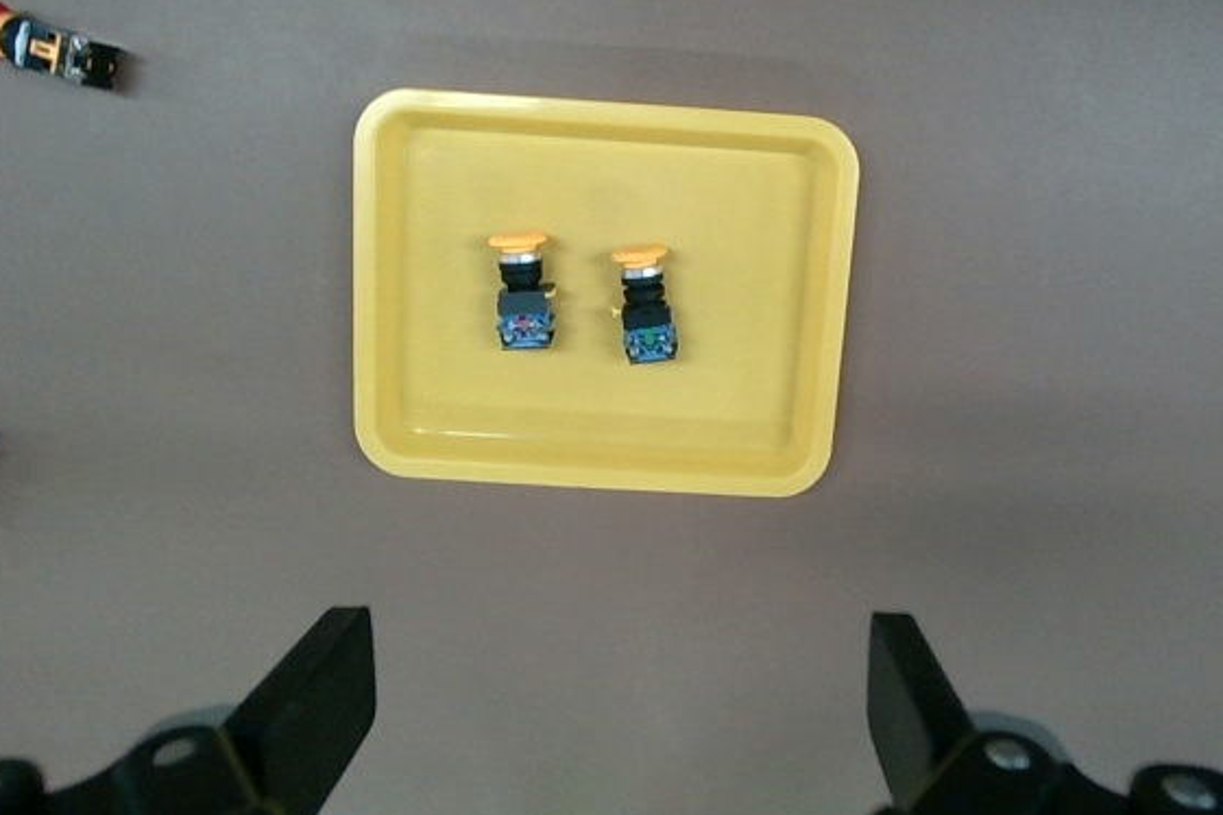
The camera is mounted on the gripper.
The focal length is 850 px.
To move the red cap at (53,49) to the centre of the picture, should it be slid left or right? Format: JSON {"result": "right"}
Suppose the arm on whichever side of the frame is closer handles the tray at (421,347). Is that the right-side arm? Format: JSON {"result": "no"}
